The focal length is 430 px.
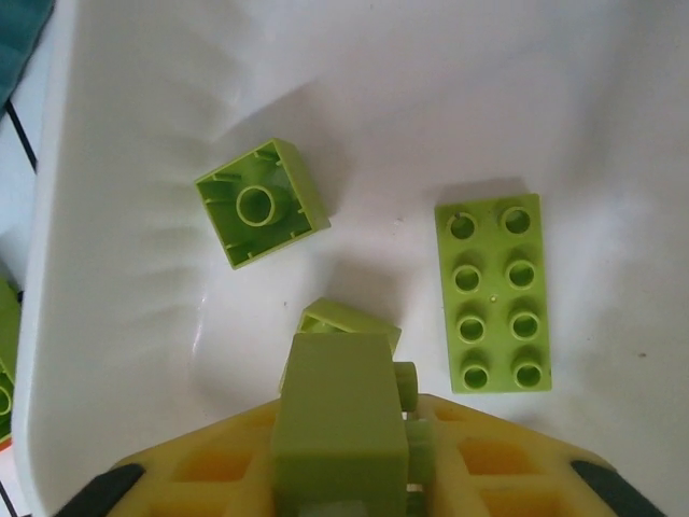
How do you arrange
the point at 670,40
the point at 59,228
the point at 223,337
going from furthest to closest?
the point at 223,337
the point at 670,40
the point at 59,228

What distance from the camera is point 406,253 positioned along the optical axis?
151 mm

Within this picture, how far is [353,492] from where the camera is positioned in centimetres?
6.2

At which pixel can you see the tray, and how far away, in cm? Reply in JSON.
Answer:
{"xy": [129, 129], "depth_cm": 11.4}

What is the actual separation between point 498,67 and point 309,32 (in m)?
0.065

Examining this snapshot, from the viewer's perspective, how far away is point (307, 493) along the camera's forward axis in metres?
0.062

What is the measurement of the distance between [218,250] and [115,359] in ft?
0.173

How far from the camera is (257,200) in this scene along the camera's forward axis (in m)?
0.141

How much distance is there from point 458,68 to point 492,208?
0.157ft

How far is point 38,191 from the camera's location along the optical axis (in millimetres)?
100

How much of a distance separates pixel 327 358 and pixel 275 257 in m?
0.089

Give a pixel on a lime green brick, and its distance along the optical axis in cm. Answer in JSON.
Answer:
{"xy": [336, 399], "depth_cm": 6.8}

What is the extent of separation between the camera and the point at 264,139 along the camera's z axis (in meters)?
0.156

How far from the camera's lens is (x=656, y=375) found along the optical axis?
0.139 m

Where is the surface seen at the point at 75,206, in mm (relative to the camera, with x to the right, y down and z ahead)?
(-67, -14, 105)

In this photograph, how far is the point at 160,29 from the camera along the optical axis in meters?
0.114

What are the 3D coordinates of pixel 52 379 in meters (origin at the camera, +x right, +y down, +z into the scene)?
(-0.080, 0.032, 0.115)

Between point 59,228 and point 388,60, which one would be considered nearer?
point 59,228

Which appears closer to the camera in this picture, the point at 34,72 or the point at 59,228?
the point at 59,228
